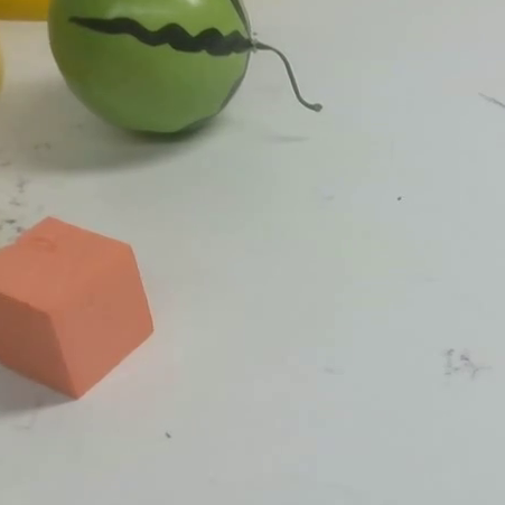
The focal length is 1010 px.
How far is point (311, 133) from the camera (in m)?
0.413
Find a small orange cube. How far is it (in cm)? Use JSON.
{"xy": [54, 289], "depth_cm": 29.4}
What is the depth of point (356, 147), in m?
0.404
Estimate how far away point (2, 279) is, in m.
0.298
